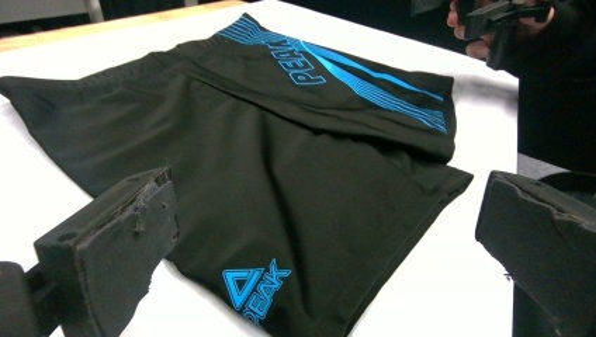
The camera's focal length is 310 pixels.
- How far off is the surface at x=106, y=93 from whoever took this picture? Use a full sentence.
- The distance between the lens and the surface at x=106, y=93 is 10.7 in.
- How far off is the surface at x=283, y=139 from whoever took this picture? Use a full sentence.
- The distance between the lens and the surface at x=283, y=139 is 10.1 in.
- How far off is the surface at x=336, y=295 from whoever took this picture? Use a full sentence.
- The distance between the lens and the surface at x=336, y=295 is 6.2 in.
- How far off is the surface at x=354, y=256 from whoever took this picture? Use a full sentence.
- The distance between the lens and the surface at x=354, y=256 is 7.1 in.
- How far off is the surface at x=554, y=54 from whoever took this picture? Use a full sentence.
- The distance between the lens and the surface at x=554, y=54 is 14.3 in.
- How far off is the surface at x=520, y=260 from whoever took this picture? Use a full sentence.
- The distance between the lens and the surface at x=520, y=260 is 3.0 in.
